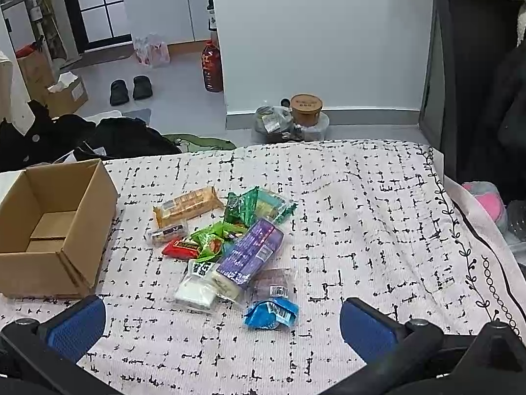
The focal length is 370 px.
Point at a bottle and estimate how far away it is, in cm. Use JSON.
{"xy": [210, 57], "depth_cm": 180.3}
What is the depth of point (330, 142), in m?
0.64
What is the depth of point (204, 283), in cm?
42.6
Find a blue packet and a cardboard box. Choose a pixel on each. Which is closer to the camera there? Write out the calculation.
Blue packet: at (275, 311), depth: about 38.0 cm
Cardboard box: at (44, 238), depth: about 55.4 cm
Compare the depths: 38.0 < 55.4
Closer: blue packet
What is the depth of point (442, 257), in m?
0.39
